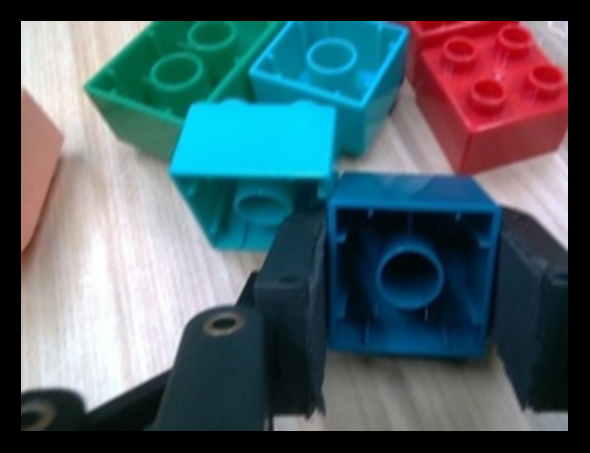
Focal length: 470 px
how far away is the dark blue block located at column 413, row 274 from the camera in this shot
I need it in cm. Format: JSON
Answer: {"value_cm": 8.5}
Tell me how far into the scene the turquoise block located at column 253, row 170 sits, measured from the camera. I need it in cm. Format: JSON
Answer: {"value_cm": 8.4}
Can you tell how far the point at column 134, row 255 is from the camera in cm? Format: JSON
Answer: {"value_cm": 12.3}
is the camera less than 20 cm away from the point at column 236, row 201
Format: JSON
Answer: {"value": true}
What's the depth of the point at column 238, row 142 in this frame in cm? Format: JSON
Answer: {"value_cm": 8.8}
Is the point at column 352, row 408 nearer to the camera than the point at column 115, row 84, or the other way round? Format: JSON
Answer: {"value": "point at column 352, row 408"}
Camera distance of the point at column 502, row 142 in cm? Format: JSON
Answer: {"value_cm": 11.2}
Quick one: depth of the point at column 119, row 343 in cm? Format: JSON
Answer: {"value_cm": 11.2}
